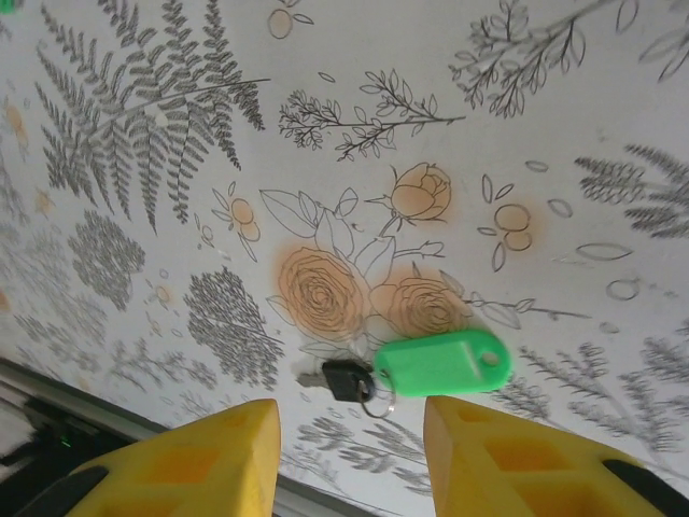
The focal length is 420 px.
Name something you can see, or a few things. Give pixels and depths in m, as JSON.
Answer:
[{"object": "key", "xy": [441, 363], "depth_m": 0.137}, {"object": "table", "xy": [163, 162], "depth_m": 0.172}]

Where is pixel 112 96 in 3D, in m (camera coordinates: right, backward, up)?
(-0.097, -0.172, 0.067)

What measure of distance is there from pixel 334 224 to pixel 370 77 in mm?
48

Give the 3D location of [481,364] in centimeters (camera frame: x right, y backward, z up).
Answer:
(4.2, -13.2, -3.3)

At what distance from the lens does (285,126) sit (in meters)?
0.136

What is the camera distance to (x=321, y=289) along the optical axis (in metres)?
0.156

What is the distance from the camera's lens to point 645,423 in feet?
0.377

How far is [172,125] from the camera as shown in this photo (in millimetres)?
162

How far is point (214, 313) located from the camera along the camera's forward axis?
7.68 inches

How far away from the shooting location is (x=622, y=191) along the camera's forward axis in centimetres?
9.7

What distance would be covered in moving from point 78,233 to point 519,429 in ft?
0.793

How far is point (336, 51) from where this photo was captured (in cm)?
11.8

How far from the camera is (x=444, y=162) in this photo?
0.378 ft

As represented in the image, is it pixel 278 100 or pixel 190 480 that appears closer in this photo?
pixel 190 480

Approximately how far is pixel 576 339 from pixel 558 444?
5.7cm

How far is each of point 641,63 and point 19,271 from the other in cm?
36.1

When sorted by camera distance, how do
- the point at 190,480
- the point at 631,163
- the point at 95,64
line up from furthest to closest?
1. the point at 95,64
2. the point at 631,163
3. the point at 190,480

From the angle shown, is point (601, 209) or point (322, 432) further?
point (322, 432)
